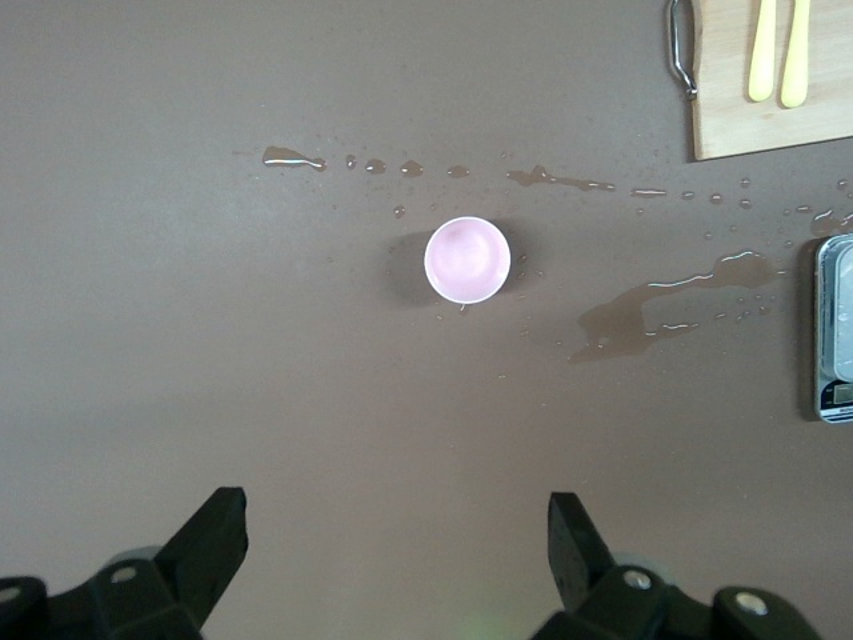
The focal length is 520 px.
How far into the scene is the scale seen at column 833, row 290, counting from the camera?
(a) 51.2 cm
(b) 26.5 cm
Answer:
a
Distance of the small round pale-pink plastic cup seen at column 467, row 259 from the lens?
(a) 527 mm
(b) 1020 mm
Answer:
a
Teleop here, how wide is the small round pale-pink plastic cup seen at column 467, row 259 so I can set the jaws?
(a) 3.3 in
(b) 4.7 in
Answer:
a
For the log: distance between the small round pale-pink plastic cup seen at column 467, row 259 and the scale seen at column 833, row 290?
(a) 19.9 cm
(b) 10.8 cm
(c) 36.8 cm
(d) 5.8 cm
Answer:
c
